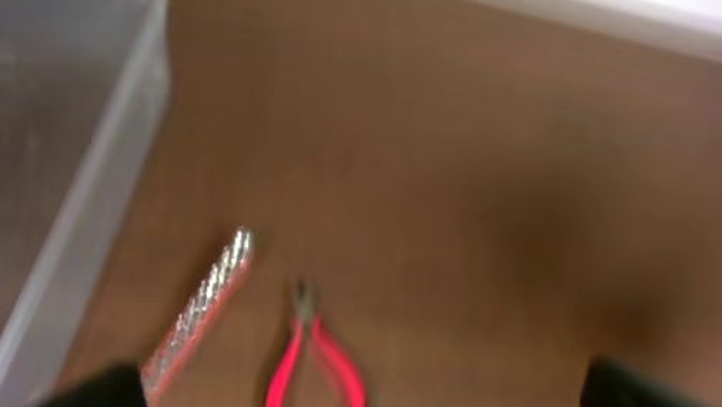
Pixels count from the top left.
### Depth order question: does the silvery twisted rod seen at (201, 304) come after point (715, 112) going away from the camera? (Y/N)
N

